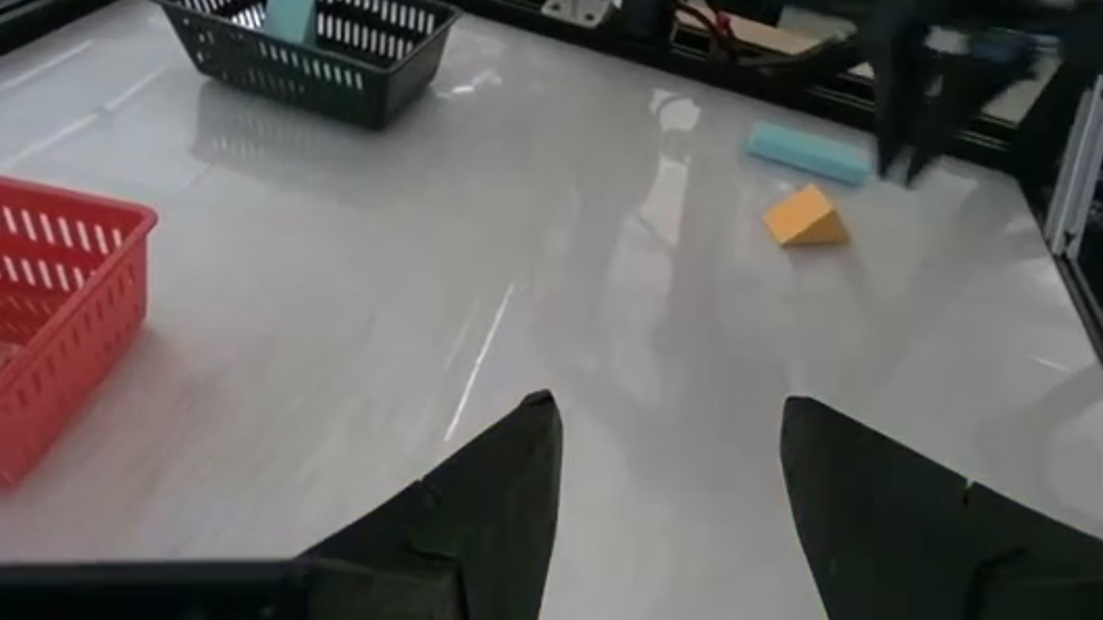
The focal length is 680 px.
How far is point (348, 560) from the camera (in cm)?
5.6
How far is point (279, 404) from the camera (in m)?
0.287
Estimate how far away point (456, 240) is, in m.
0.381
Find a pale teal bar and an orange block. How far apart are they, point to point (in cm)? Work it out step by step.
Pale teal bar: at (810, 155), depth ≈ 50.8 cm
Orange block: at (804, 217), depth ≈ 44.4 cm
Gap across the image ≈ 6.0 cm
Depth gap = 50.8 - 44.4 = 6.4 cm
Total distance = √(gap across the image² + depth gap²) = √(6.0² + 6.4²) = 8.8 cm
